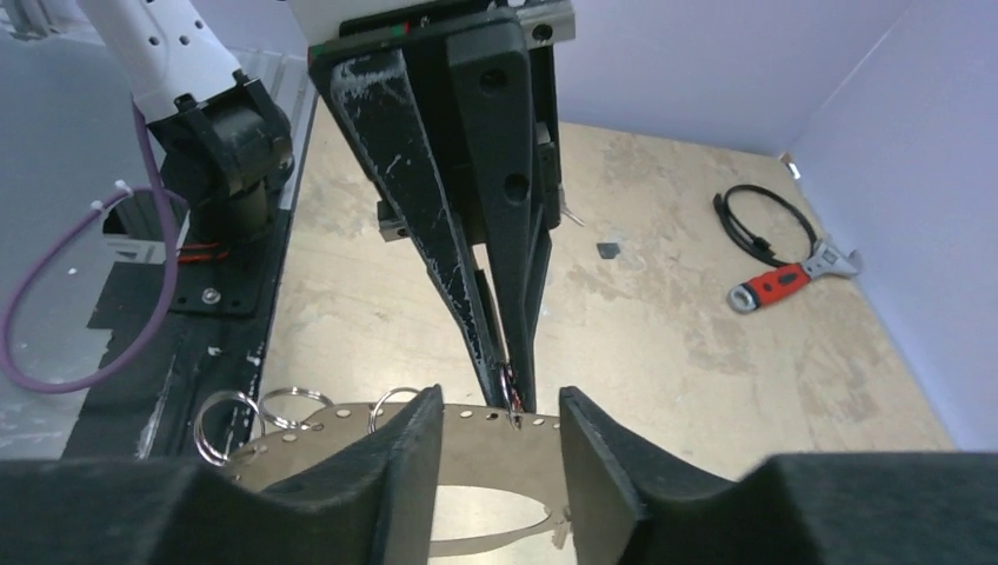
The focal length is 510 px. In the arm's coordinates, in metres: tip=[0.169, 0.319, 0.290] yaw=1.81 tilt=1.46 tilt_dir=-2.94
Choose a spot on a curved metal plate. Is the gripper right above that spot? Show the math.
Curved metal plate: at (500, 458)
Spot straight below the gripper: (406, 550)
Gap right in the picture ≈ 0.012 m
Gap up in the picture ≈ -0.007 m (measured in the arm's xy plane; from this camera angle, the point appears above the landing spot)
Picture right, in the arm's axes = (cos(yaw), sin(yaw)) = (cos(1.81), sin(1.81)) = (-0.237, 0.972)
Picture up, in the arm's axes = (-sin(yaw), cos(yaw)) = (-0.972, -0.237)
Move = gap right × picture right + gap up × picture up = 0.012 × (-0.237, 0.972) + (-0.007) × (-0.972, -0.237) = (0.004, 0.013) m
Goal = tip + move = (0.169, 0.319) + (0.004, 0.013) = (0.173, 0.332) m
Length of the move = √(0.004² + 0.013²) = 0.014 m
Lined up (within 0.02 m)? 0.014 < 0.02, so yes
